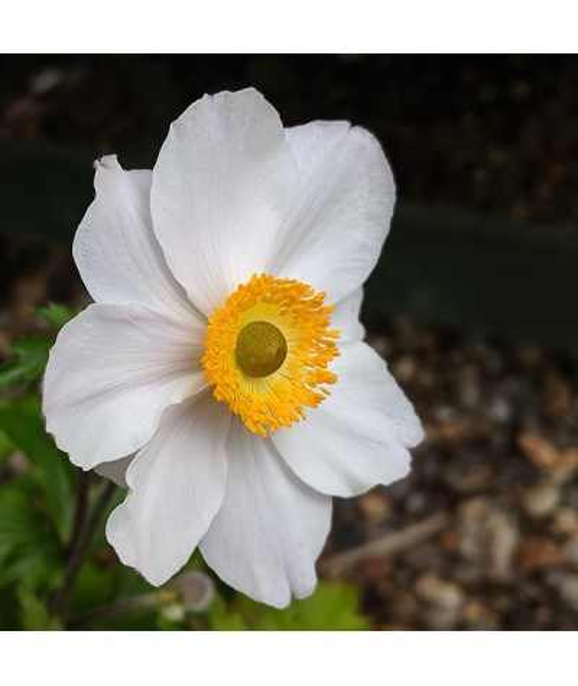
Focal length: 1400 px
- How wide is the yellow flower center from the gripper's point of view? No need to be exact. Write numbers in words.
- Twenty-five millimetres.
- Distance from camera: which is greater, the white flower at 230,345 or the small stone at 487,537?
- The small stone.
- Can you estimate how wide the white petal at 223,192 actually is? No need to be exact. Write numbers in words.
- Twenty-one millimetres.
- What does the small stone at 487,537 measure across? No need to be exact. Write numbers in words.
- Seventeen millimetres.
- So how long's the white flower at 230,345? No need to be exact. Write numbers in words.
- Seventy-five millimetres.
